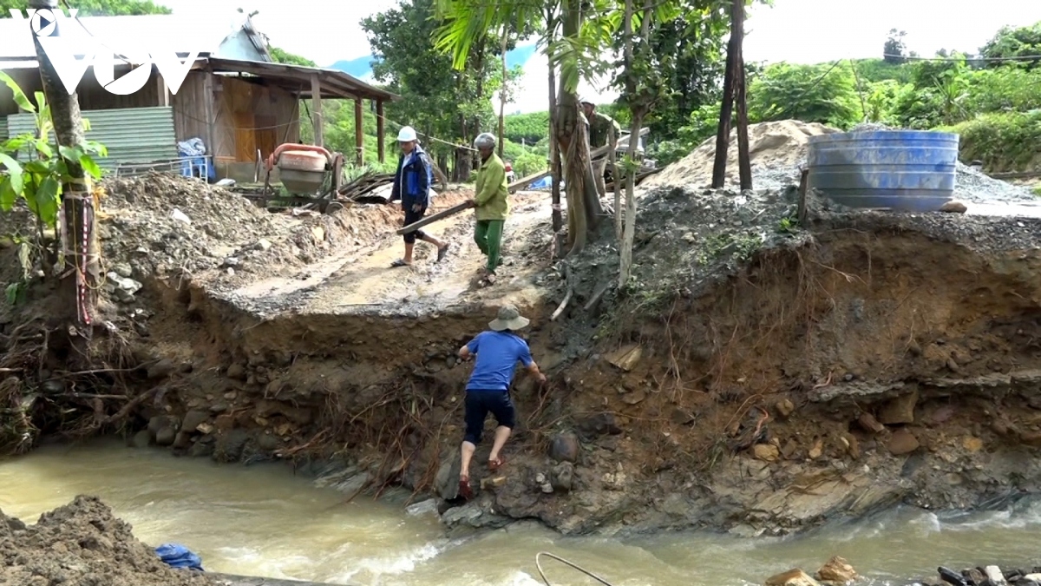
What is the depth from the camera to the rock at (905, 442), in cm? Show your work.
Edge pixels: (888, 444), (919, 444)
Actual span parallel to the image plane ≈ 25.5 cm
Span in pixels = 919 - 888 = 31 px
Focal length ≈ 750 px
Distance from the camera = focal length * actual span / span in pixels = 750 * 25.5 / 31 = 616.9 cm
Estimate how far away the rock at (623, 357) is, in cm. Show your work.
Edge pixels: (608, 362), (641, 346)
Actual span parallel to the image plane ≈ 30.8 cm
Span in pixels = sqrt((641 - 608)^2 + (362 - 346)^2) = 37 px
Distance from the camera = focal length * actual span / span in pixels = 750 * 30.8 / 37 = 624.3 cm
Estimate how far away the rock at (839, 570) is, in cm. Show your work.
Edge pixels: (830, 558), (853, 581)
Actual span parallel to the image plane ≈ 21.1 cm
Span in pixels = sqrt((853 - 830)^2 + (581 - 558)^2) = 33 px
Distance from the camera = focal length * actual span / span in pixels = 750 * 21.1 / 33 = 479.5 cm
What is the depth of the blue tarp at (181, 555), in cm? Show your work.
Edge pixels: (155, 553), (201, 559)
Actual span parallel to the image plane ≈ 26.5 cm
Span in pixels = sqrt((201 - 155)^2 + (559 - 553)^2) = 46 px
Distance from the camera = focal length * actual span / span in pixels = 750 * 26.5 / 46 = 432.1 cm
